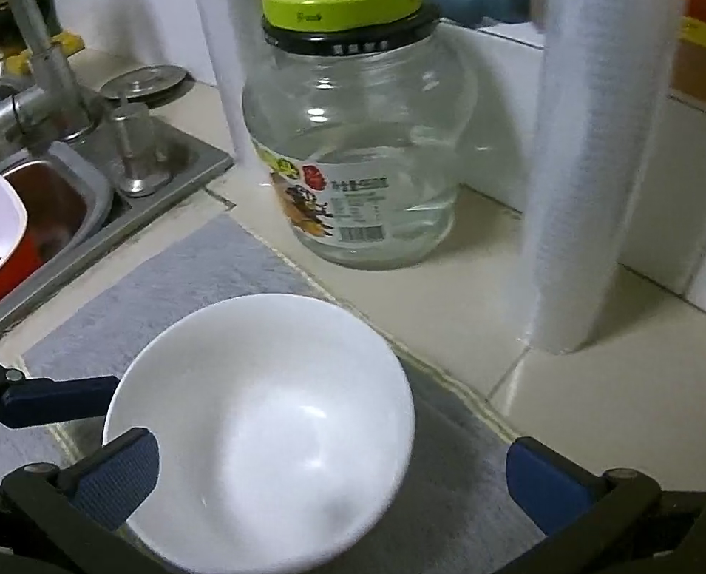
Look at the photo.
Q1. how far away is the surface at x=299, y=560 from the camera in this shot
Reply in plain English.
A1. The range from the camera to the surface at x=299, y=560 is 5.8 in.

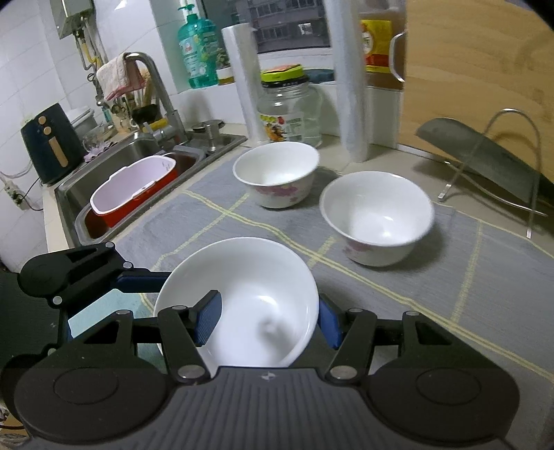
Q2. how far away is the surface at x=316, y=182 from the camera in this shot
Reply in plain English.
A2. The range from the camera to the surface at x=316, y=182 is 13.8 in.

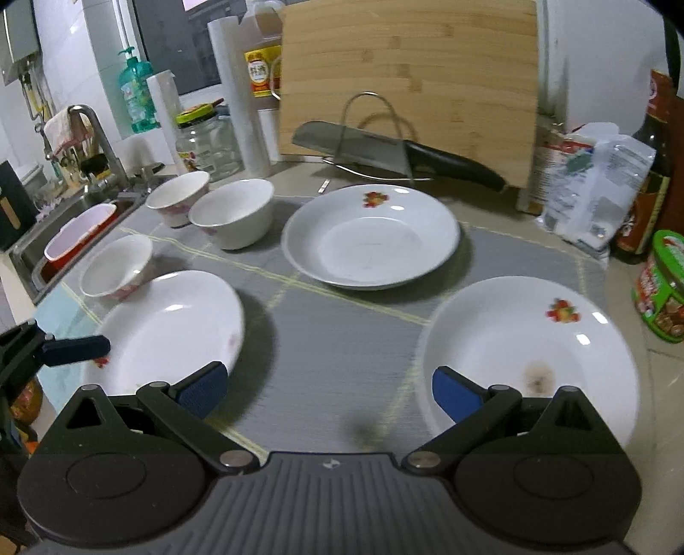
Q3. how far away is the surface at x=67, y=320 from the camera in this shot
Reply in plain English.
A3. The range from the camera to the surface at x=67, y=320 is 13.2 in.

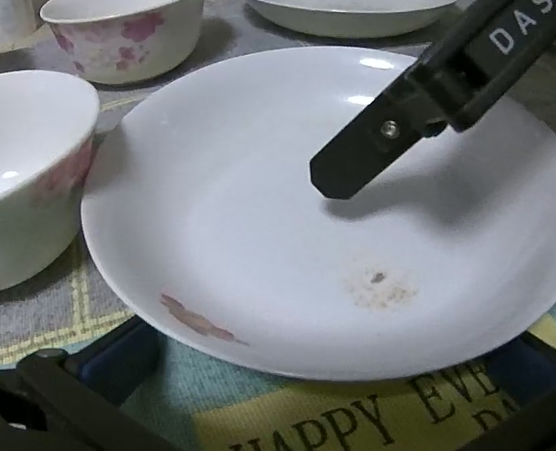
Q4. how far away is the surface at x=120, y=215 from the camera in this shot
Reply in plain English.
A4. The range from the camera to the surface at x=120, y=215 is 6.5 in.

